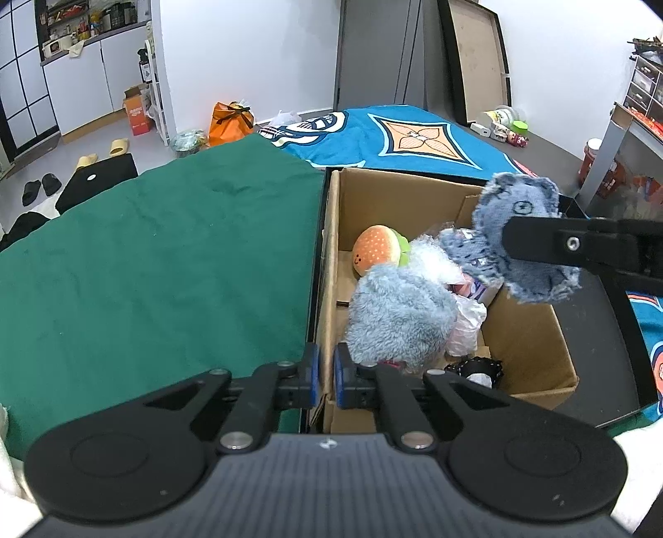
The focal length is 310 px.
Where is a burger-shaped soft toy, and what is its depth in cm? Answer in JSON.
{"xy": [378, 243], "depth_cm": 26.7}
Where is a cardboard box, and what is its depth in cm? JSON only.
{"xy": [141, 124], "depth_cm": 148.5}
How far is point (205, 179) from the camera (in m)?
0.422
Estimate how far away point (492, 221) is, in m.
0.130
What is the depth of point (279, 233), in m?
0.352
